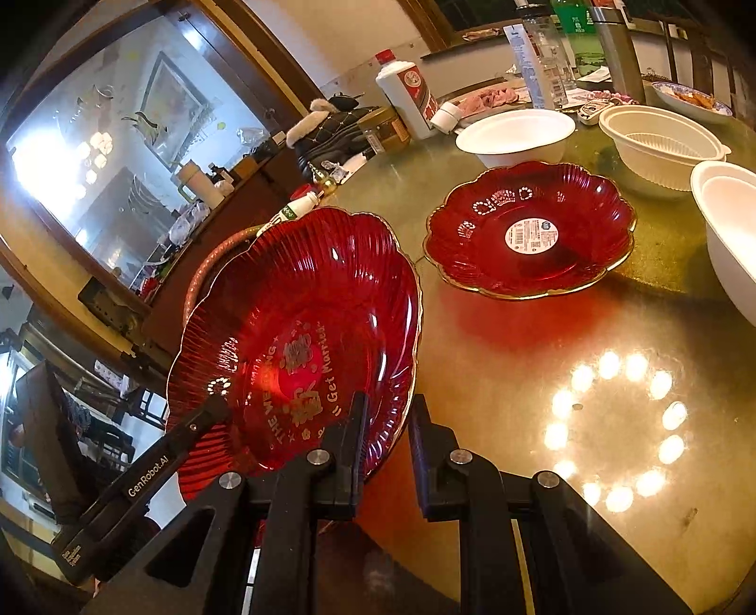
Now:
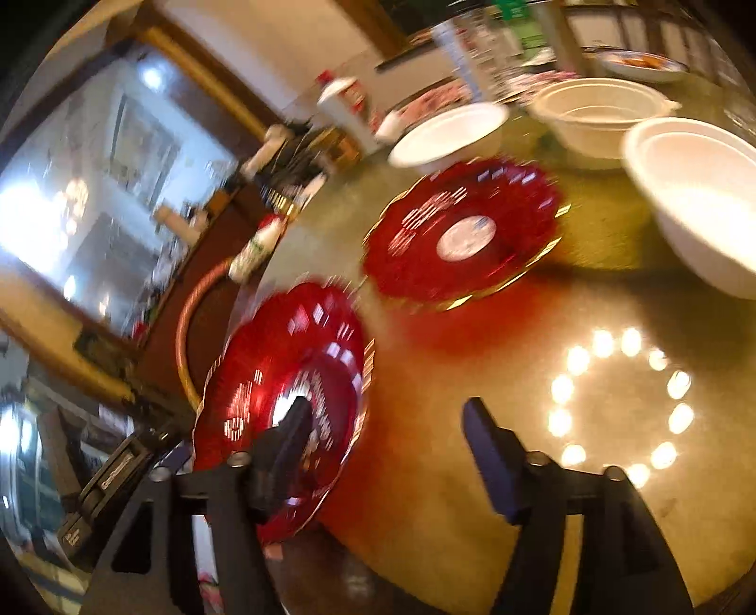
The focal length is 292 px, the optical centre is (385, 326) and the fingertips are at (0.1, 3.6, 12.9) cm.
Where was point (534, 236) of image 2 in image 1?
[602, 248]
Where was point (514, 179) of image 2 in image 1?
[584, 188]
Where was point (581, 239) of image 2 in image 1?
[636, 258]
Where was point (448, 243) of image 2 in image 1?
[513, 238]
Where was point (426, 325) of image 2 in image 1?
[482, 315]
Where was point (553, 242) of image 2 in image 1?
[621, 258]
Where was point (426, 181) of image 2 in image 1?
[495, 173]
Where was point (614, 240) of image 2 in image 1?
[664, 264]
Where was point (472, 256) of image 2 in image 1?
[537, 255]
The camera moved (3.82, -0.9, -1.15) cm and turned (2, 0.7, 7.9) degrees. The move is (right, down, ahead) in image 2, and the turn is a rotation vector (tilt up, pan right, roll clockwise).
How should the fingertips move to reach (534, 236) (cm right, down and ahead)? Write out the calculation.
Same point in image 1: (602, 248)
Lens distortion: too large to triangulate
Depth by eye ≈ 16.2 cm
Right of the camera ≈ 9.5 cm
Down from the camera ≈ -5.7 cm
From the fingertips = (right, down, depth) − fingertips = (9.5, -5.7, 16.2) − (0.1, 3.6, 12.9) = (9.4, -9.3, 3.3) cm
Between the fingers? no
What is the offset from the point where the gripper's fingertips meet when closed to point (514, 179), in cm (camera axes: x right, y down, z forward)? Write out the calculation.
Same point in image 1: (584, 188)
Lens distortion: too large to triangulate
Depth by eye ≈ 18.6 cm
Right of the camera ≈ 9.8 cm
Down from the camera ≈ -11.2 cm
From the fingertips = (right, down, depth) − fingertips = (9.8, -11.2, 18.6) − (0.1, 3.6, 12.9) = (9.7, -14.8, 5.7) cm
Between the fingers? no
